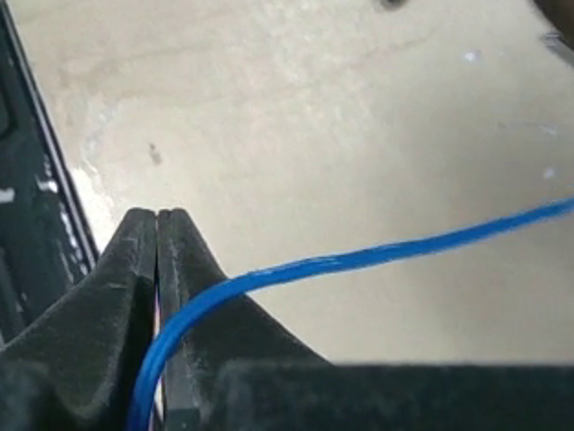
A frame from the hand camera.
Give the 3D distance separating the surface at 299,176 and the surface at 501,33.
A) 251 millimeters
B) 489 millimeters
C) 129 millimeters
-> C
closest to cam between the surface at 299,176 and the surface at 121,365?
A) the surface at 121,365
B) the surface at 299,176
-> A
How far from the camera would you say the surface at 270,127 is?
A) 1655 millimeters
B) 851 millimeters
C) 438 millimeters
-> C
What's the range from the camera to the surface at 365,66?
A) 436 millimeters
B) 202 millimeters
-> A
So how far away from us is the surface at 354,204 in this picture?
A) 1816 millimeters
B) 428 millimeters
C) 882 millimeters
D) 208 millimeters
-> B
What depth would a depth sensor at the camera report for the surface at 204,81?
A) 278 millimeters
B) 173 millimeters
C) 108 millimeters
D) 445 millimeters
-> D
